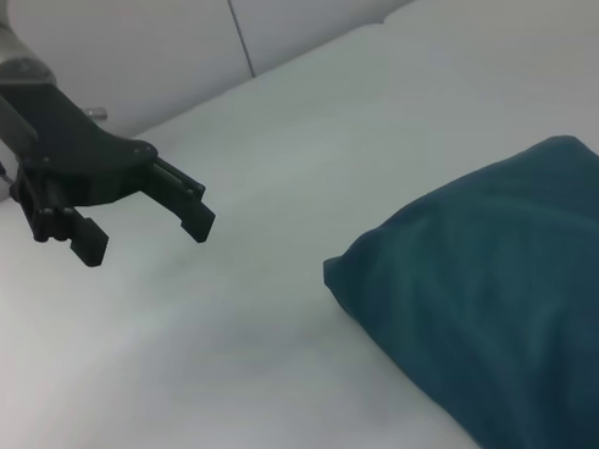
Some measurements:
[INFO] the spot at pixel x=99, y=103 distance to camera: 878 mm.
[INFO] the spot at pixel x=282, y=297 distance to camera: 564 mm.
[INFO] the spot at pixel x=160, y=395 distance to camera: 517 mm.
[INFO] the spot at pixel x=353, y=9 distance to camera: 981 mm.
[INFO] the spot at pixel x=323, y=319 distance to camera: 529 mm.
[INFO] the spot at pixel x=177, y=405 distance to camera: 504 mm.
